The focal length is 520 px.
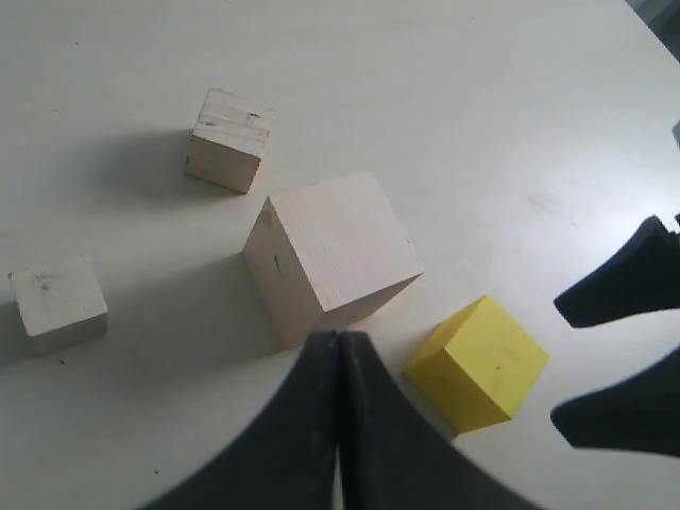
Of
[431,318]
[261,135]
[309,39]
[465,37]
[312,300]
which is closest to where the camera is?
[312,300]

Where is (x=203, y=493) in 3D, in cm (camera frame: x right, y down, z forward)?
(-1.5, 3.0, 6.0)

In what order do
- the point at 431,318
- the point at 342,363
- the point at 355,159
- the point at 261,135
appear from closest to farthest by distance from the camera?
1. the point at 342,363
2. the point at 261,135
3. the point at 431,318
4. the point at 355,159

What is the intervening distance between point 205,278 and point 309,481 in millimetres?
312

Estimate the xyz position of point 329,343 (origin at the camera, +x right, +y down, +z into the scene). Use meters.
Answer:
(-0.002, 0.023, 0.108)

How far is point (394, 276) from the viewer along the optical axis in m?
0.322

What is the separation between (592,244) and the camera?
0.521 metres

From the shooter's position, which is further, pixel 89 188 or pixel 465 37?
pixel 465 37

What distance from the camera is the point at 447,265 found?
1.457ft

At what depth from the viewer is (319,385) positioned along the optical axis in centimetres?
9.1

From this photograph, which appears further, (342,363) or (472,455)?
(472,455)

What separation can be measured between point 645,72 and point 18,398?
807mm

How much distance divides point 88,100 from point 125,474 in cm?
26.6

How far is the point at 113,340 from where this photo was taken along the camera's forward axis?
32.3 centimetres

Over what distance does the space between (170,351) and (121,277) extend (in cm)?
5.9

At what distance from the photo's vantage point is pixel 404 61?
0.555 m

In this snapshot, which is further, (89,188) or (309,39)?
(309,39)

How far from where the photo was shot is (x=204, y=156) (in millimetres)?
374

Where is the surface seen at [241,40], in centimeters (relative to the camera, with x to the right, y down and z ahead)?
(-8.9, -17.5, 48.5)

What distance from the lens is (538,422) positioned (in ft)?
1.318

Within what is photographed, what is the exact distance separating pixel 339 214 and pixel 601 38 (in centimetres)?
60.1

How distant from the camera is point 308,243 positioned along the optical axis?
0.310m
